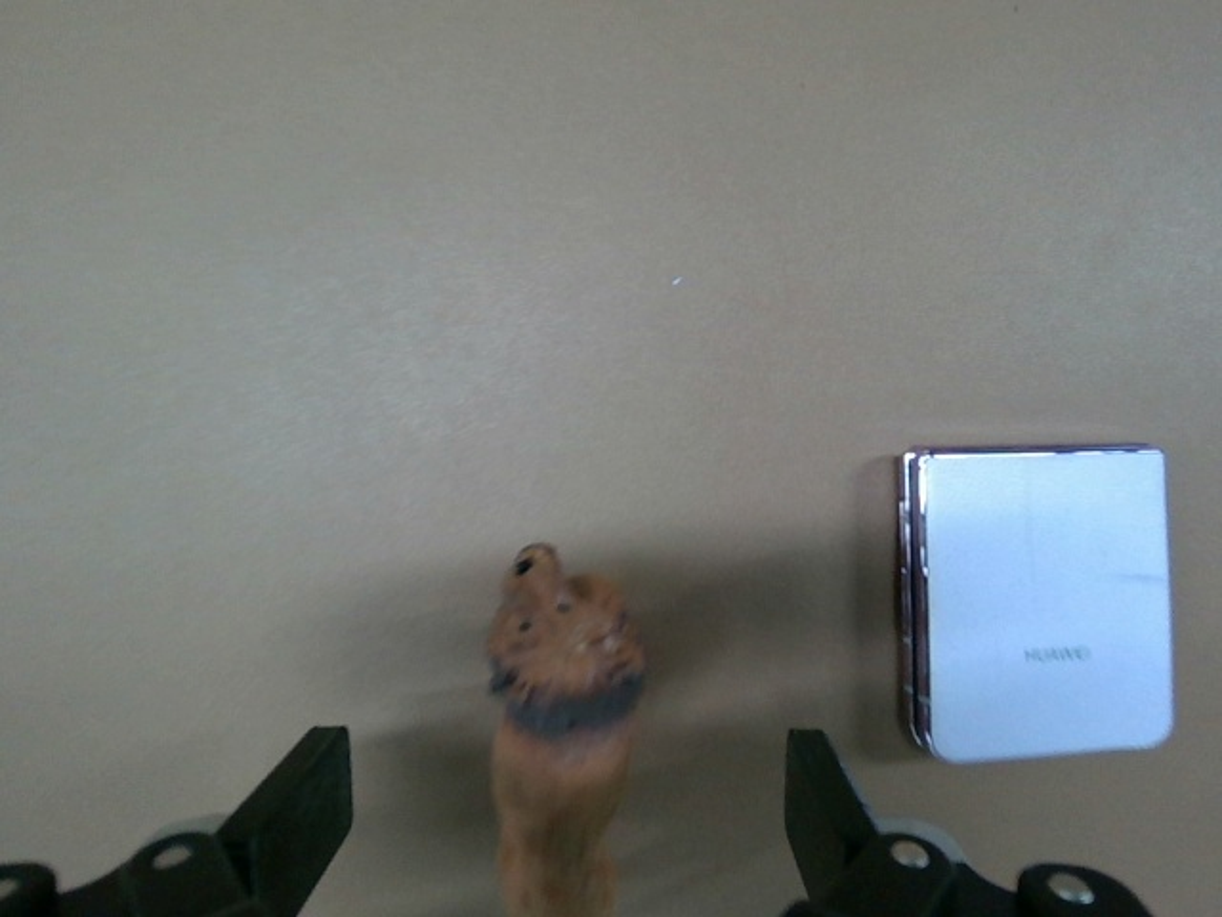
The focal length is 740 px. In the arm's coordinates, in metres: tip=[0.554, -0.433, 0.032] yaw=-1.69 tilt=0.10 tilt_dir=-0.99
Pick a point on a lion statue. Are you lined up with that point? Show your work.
Lion statue: at (558, 734)
Spot straight below the gripper: (570, 746)
Offset right in the picture: about -0.003 m
Offset up in the picture: about 0.009 m
Picture right, in the arm's axes = (cos(yaw), sin(yaw)) = (cos(-1.69), sin(-1.69)) = (-0.119, -0.993)
Picture up, in the arm's axes = (-sin(yaw), cos(yaw)) = (0.993, -0.119)
Move = offset right * picture right + offset up * picture up = -0.003 * (-0.119, -0.993) + 0.009 * (0.993, -0.119) = (0.009, 0.002) m
Goal = tip + move = (0.554, -0.433) + (0.009, 0.002) = (0.563, -0.431) m
Length of the move = sqrt(0.009^2 + 0.002^2) = 0.009 m
Lined up (within 0.02 m)? 0.009 < 0.02, so yes
